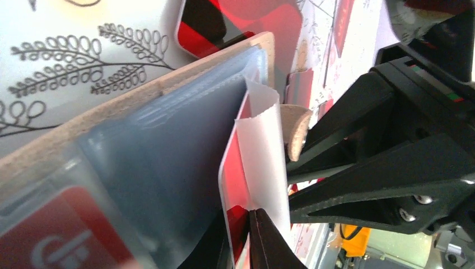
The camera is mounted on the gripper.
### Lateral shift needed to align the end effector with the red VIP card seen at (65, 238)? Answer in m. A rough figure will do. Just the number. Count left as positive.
0.03

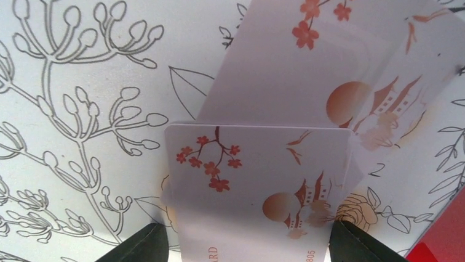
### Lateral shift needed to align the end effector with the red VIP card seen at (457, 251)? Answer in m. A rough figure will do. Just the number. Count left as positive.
-0.08

